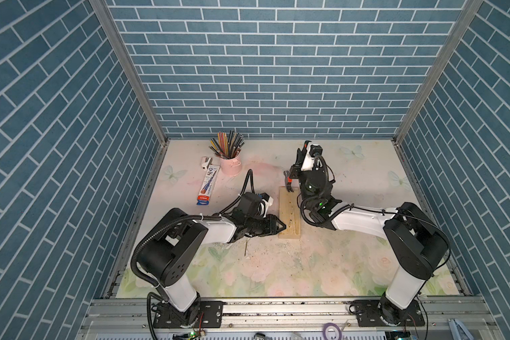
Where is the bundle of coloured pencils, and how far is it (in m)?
(224, 145), 1.044 m
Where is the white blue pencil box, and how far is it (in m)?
(204, 195), 1.009 m
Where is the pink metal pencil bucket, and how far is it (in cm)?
(230, 167), 103.2 cm
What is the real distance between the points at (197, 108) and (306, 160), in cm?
63.3
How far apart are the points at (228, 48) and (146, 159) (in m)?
0.616
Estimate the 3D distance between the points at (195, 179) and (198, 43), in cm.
54.3
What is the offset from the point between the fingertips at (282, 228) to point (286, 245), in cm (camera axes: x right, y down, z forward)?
1.3, 6.0, -1.2
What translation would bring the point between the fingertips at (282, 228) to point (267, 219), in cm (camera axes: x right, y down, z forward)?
-5.5, -4.8, -7.3
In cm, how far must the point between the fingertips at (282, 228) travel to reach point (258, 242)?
10.4
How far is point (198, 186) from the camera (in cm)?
105.4
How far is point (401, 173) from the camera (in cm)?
111.6
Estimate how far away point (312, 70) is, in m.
0.987
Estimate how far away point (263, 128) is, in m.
1.225
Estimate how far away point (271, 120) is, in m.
1.185
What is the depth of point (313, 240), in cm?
91.0
